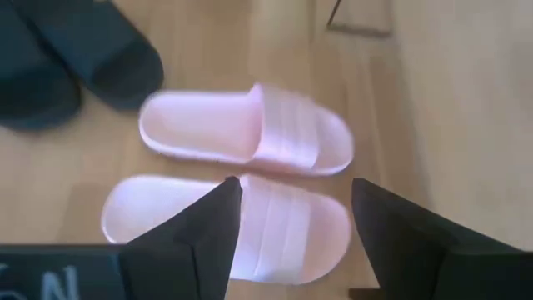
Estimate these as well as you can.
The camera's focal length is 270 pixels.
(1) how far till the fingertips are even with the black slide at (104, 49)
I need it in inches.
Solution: About 8.9 inches, forward only.
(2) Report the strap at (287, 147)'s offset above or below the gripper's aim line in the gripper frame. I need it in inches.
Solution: It's 1.6 inches down.
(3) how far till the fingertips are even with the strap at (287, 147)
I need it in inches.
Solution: About 6.5 inches, forward only.
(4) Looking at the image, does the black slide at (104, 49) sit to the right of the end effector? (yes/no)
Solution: no
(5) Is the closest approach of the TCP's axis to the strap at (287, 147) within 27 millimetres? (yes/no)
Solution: no
